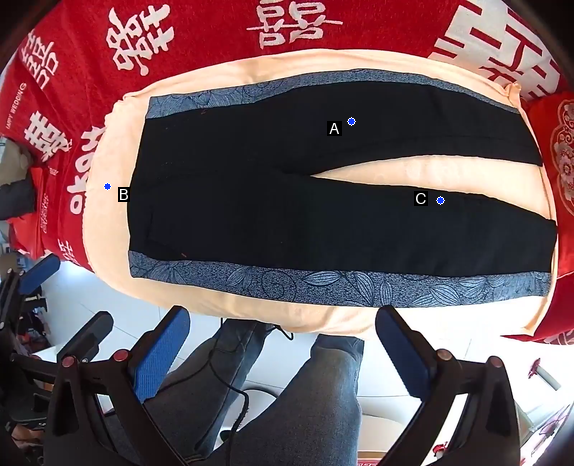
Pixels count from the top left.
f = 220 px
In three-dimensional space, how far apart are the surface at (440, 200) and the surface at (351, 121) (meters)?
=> Around 0.164 m.
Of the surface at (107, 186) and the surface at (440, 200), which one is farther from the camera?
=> The surface at (107, 186) is farther.
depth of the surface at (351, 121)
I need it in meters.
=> It's roughly 0.266 m from the lens.
